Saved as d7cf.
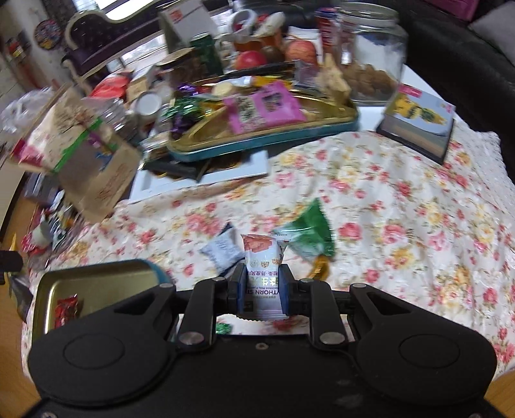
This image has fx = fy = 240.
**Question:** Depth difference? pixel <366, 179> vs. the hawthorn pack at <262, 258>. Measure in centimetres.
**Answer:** ~15.8cm.

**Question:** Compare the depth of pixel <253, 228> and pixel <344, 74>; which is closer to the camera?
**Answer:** Pixel <253, 228>.

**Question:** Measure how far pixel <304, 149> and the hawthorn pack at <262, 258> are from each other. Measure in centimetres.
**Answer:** ~23.0cm.

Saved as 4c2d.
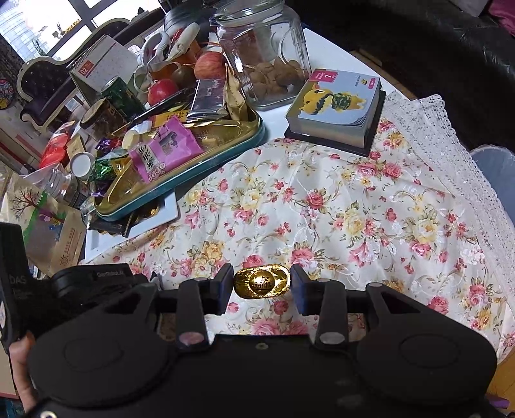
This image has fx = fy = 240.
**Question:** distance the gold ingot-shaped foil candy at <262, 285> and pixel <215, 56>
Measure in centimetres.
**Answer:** ~47.8cm.

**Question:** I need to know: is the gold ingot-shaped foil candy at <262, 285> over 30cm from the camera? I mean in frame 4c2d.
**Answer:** No.

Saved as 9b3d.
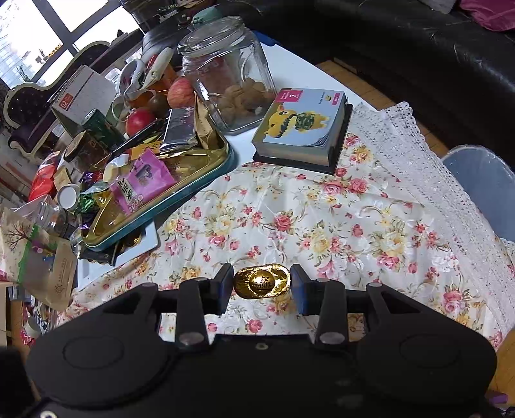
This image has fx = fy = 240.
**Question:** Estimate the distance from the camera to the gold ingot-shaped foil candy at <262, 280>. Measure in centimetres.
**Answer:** ~13.4cm.

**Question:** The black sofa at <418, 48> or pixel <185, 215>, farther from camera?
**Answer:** The black sofa at <418, 48>.

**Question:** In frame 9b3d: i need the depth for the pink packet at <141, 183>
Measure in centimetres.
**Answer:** ~34.1cm.

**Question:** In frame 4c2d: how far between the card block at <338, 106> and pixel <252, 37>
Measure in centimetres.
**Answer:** ~16.2cm.

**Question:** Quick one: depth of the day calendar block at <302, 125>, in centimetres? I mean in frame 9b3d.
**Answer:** ~32.6cm.

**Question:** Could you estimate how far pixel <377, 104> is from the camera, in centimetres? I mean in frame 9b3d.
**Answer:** ~73.7cm.

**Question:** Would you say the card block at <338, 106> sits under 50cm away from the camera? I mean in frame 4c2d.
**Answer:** Yes.

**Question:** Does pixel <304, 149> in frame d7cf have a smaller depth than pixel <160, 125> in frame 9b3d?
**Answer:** Yes.

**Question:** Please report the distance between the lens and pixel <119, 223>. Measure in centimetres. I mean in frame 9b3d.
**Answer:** ~33.2cm.

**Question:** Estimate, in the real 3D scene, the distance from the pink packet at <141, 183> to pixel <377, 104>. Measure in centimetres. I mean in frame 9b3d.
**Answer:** ~79.6cm.

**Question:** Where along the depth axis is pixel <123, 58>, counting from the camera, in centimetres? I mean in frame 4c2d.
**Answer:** ~50.7cm.

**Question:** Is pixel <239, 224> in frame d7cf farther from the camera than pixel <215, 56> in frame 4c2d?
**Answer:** No.

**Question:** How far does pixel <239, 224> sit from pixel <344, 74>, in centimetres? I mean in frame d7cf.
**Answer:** ~32.1cm.

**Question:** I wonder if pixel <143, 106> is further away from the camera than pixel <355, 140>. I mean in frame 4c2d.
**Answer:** Yes.

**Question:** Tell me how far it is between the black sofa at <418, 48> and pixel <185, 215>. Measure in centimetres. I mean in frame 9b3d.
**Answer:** ~66.5cm.

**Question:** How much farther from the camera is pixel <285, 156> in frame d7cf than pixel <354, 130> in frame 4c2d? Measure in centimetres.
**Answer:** 5.4cm.

